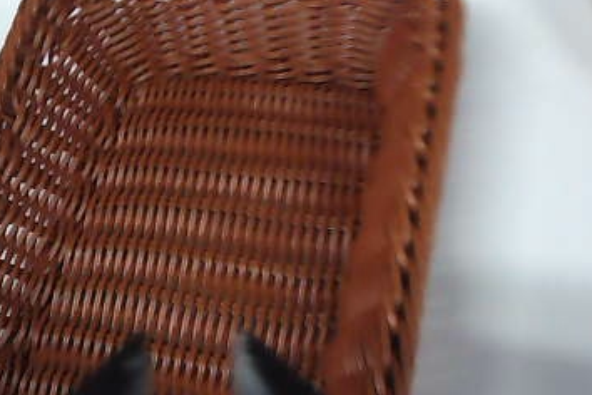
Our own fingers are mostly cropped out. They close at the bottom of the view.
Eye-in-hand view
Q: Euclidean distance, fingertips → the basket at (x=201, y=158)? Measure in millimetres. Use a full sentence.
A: The gap from the gripper tips to the basket at (x=201, y=158) is around 245 millimetres.
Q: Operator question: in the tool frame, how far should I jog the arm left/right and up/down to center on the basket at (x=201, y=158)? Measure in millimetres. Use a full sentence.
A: The alignment correction needed for the basket at (x=201, y=158) in the end effector's frame is 3 millimetres right and 37 millimetres down.
